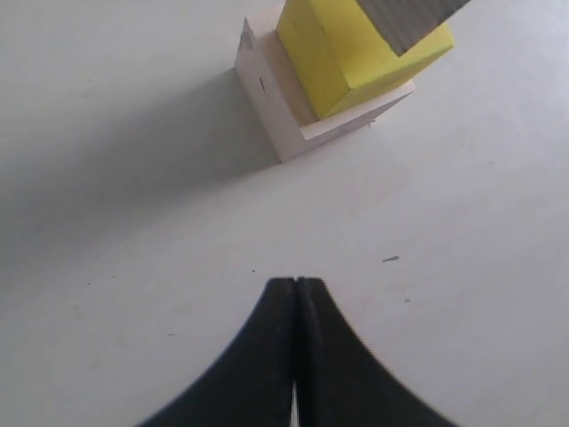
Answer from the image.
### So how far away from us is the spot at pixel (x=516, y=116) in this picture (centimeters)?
Around 39.2 cm

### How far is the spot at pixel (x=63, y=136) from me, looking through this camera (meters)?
Around 0.328 m

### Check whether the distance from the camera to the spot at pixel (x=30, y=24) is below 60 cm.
Yes

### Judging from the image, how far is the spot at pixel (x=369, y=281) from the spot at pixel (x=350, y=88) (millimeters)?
Around 178 mm

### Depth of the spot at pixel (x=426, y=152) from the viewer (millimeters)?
Around 376 mm

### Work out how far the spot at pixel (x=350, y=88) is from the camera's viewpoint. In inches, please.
Around 8.7 in

